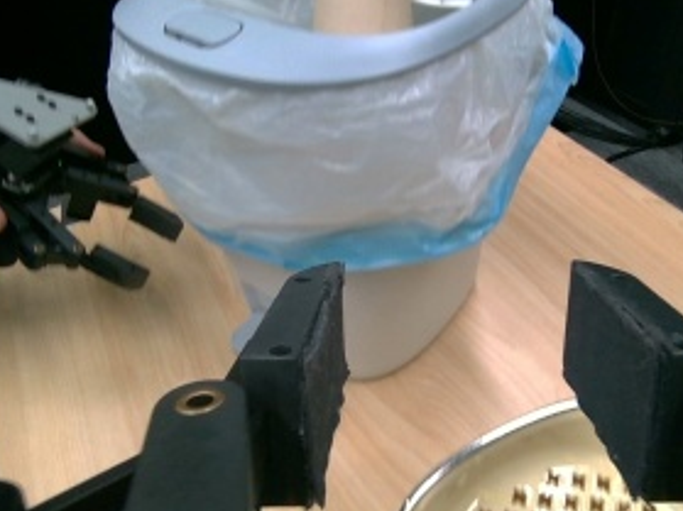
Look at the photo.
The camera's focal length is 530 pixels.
camera to the spot at [33, 492] distance pls Answer: 36.4 centimeters, roughly.
Tell me the distance from the viewpoint to the spot at [561, 414]. Answer: 22.5 centimeters.
Guess how far the spot at [89, 277] is from the lens. Answer: Somewhere near 50.2 centimeters.
